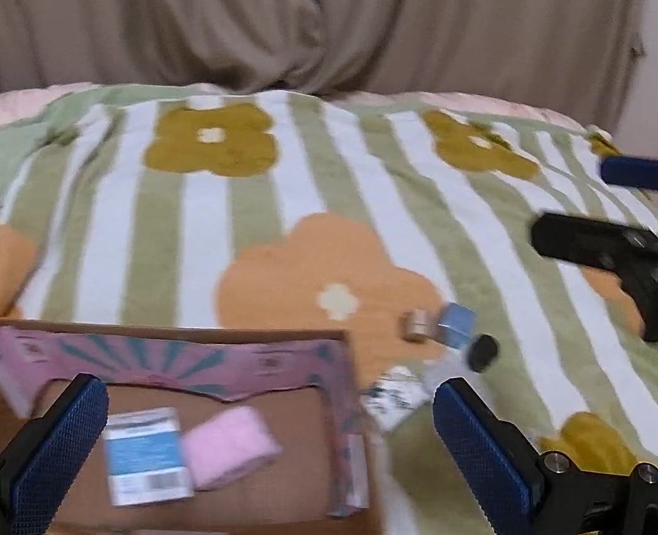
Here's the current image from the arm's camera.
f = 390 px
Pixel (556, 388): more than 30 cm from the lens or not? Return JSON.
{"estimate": true}
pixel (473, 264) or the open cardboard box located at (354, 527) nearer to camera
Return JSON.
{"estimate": "open cardboard box located at (354, 527)"}
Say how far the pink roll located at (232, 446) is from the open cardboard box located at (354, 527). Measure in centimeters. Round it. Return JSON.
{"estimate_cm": 12}
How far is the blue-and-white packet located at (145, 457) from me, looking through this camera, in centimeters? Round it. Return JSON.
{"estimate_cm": 27}
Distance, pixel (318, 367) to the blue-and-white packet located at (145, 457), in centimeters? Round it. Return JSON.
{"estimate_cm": 17}
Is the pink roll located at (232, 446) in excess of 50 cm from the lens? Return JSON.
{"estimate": false}
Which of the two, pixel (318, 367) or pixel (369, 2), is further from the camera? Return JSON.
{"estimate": "pixel (369, 2)"}
